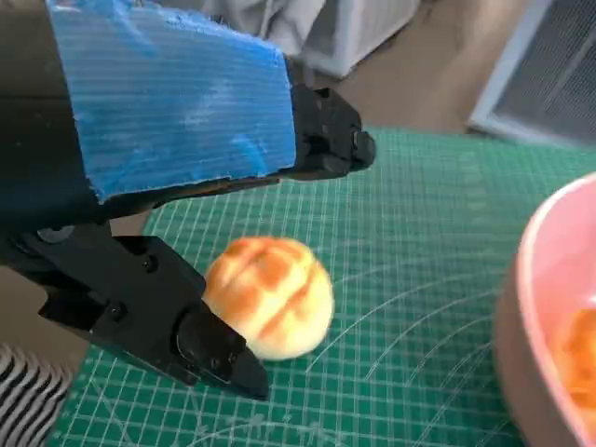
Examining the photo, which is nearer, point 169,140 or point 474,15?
point 169,140

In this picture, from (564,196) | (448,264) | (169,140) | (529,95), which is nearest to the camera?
(169,140)

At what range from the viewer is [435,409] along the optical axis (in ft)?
0.676

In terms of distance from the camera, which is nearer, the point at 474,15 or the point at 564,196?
the point at 564,196

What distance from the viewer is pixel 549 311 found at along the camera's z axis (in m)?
0.219

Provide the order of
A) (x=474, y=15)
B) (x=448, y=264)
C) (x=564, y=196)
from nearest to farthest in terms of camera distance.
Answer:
(x=564, y=196)
(x=448, y=264)
(x=474, y=15)

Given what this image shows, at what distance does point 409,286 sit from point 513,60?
122.5cm

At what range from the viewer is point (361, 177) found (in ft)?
1.015

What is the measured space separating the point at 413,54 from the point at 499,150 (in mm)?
1561

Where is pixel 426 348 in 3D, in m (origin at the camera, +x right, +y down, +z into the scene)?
(0.081, 0.076, 0.226)

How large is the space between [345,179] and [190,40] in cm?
25.3

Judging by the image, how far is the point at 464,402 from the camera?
208 mm

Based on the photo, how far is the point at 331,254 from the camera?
0.265 metres

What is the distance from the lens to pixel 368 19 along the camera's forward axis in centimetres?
144.7

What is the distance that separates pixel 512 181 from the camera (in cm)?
31.0

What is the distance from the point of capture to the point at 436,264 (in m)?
0.261

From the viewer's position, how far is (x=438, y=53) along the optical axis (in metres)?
1.680

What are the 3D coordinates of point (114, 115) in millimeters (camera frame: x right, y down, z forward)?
(-28, -17, 56)

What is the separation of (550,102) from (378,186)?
3.999 feet

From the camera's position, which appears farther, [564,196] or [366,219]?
[366,219]

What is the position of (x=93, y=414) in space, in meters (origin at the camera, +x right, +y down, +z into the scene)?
(-0.113, 0.105, 0.201)

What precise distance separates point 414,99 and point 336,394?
4.837 feet

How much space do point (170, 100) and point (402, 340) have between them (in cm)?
21.1
